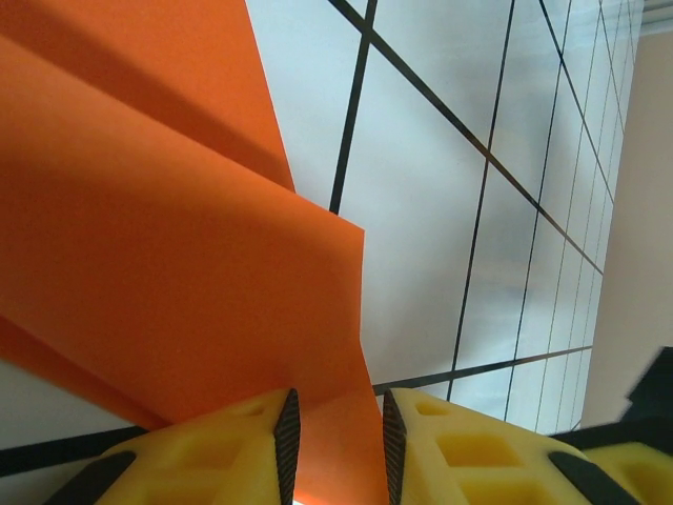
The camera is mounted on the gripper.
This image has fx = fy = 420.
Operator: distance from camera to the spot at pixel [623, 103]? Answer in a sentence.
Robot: The distance between the lens and the spot at pixel [623, 103] is 544 millimeters.
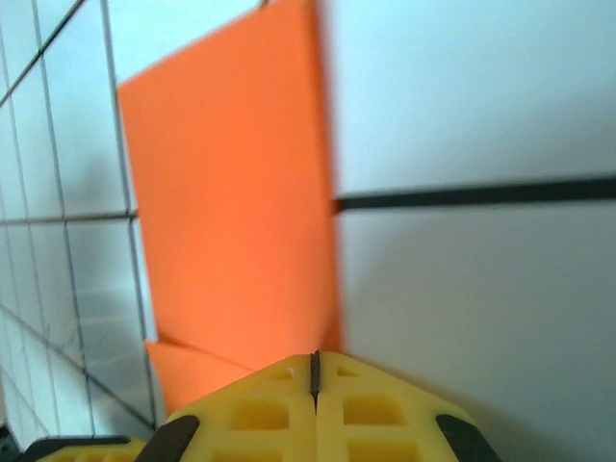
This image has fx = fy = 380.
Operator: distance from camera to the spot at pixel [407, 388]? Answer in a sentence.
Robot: The distance between the lens and the spot at pixel [407, 388] is 72 millimeters.
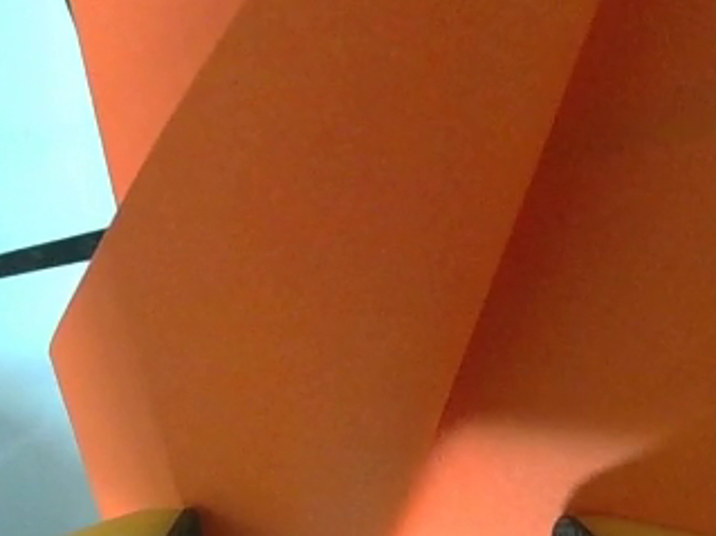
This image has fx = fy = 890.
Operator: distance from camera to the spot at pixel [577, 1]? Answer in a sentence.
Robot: The distance between the lens and the spot at pixel [577, 1] is 67 millimeters.
